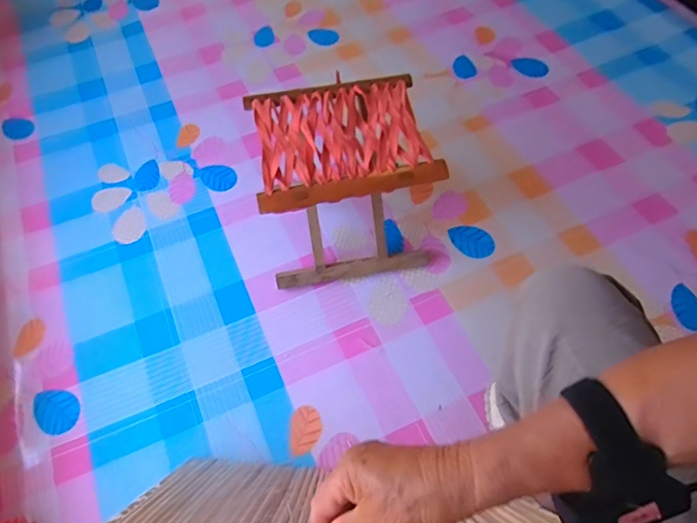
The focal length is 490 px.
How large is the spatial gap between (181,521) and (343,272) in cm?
51.4

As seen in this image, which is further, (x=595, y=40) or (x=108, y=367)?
(x=595, y=40)

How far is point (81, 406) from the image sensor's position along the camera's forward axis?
770 millimetres

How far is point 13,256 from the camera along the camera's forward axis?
2.949 feet

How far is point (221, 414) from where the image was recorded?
0.777m

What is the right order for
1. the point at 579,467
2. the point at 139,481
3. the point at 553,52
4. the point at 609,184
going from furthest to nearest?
the point at 553,52
the point at 609,184
the point at 139,481
the point at 579,467

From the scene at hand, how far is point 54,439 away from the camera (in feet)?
2.427

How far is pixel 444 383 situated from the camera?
79.8 centimetres

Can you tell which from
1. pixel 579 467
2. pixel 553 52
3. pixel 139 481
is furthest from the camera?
pixel 553 52

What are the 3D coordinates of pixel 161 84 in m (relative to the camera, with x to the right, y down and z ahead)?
(-0.447, -0.420, 1.142)

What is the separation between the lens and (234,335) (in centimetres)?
88.8

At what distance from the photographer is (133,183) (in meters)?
0.998

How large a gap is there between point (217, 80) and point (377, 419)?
2.853 ft

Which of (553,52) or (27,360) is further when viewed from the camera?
(553,52)

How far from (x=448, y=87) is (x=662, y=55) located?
1.563ft

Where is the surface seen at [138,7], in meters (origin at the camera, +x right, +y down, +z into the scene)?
(-0.560, -0.673, 1.274)

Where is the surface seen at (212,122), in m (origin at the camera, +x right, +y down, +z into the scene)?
(-0.310, -0.314, 1.093)

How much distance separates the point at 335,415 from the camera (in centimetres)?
78.0

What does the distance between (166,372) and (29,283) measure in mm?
333

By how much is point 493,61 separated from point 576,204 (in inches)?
16.88

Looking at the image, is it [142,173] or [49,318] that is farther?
[142,173]

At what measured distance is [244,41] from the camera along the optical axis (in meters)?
1.227

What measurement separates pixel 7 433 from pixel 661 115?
4.394 feet
